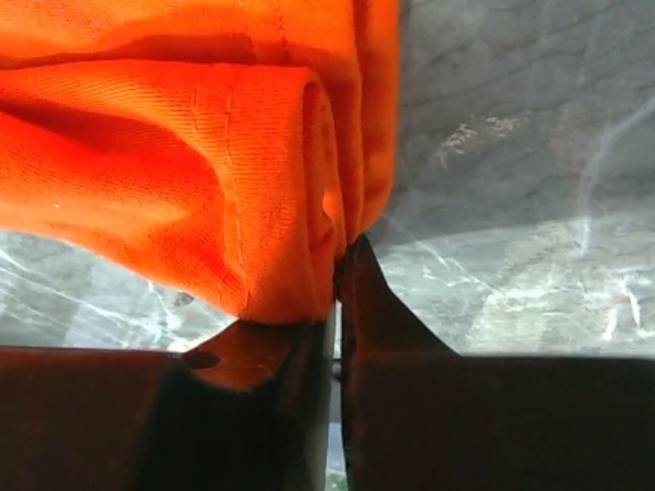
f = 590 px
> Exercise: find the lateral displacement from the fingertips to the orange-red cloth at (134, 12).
2.9 cm left.
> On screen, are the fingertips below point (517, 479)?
No.
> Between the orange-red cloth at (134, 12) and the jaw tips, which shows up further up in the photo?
The orange-red cloth at (134, 12).
